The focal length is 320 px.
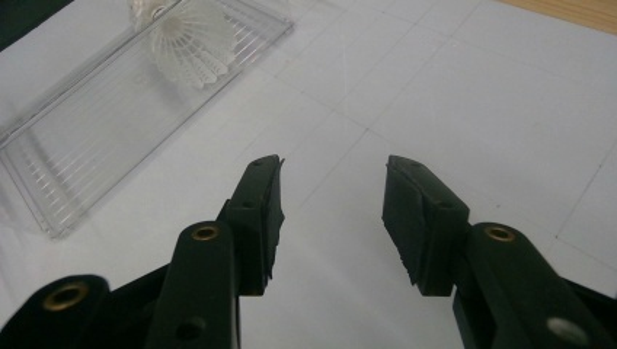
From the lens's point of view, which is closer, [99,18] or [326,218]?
[326,218]

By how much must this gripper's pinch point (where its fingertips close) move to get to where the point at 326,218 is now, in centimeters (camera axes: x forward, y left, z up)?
(8.0, -0.3, -2.1)

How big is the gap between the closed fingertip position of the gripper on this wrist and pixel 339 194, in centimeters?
8.7

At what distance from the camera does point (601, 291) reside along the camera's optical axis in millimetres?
151

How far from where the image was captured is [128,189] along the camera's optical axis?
0.755 feet

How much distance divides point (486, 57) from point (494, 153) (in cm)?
8.0

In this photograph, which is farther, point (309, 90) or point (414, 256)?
point (309, 90)

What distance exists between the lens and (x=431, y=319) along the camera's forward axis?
15.9cm

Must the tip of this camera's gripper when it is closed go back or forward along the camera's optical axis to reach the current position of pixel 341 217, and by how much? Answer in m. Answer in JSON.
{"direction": "forward", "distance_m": 0.079}

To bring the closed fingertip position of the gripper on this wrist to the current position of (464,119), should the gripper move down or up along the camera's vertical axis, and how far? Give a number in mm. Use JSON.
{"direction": "up", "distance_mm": 42}

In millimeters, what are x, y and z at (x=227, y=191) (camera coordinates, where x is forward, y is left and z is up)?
(214, 54, -11)

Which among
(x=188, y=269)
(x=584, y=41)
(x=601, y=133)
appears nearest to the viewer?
(x=188, y=269)

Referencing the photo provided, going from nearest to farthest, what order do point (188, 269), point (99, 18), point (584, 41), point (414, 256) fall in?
1. point (188, 269)
2. point (414, 256)
3. point (584, 41)
4. point (99, 18)

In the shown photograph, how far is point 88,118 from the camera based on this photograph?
0.891 ft

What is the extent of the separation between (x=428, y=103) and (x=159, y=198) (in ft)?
0.651

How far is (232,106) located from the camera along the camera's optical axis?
0.815 feet

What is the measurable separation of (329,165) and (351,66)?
8.8cm

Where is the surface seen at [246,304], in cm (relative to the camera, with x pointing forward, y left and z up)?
(17.8, 3.5, -7.4)

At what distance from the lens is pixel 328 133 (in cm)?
22.1

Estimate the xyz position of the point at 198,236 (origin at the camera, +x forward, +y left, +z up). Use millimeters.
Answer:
(72, 25, -14)

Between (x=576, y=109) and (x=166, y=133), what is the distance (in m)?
0.283

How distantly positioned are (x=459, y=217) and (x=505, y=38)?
22.0cm

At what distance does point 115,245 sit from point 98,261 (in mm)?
14

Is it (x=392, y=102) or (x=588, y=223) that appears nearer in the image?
(x=588, y=223)

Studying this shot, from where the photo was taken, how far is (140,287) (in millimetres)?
66

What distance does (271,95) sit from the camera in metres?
0.246

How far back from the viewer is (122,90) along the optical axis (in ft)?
0.915
